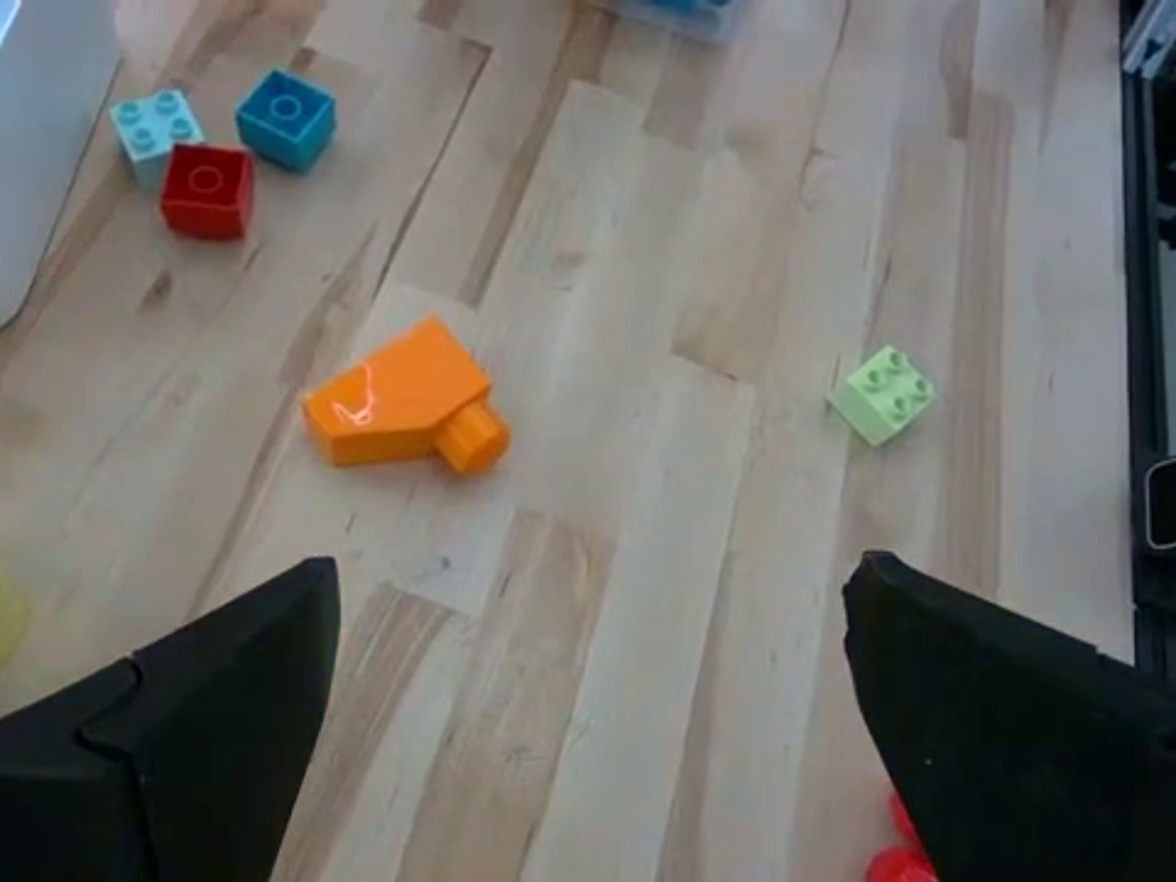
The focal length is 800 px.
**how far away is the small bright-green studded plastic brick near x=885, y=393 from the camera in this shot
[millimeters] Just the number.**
347

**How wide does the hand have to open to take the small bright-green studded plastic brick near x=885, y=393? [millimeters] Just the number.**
38

